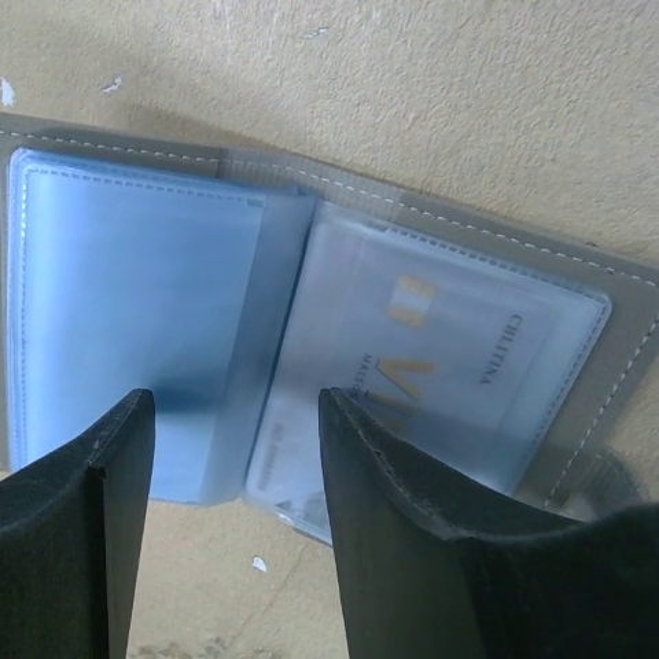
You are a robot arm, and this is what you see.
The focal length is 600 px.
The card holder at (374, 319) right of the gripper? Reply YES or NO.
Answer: YES.
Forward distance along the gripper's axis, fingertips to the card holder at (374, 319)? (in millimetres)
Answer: 7 mm.
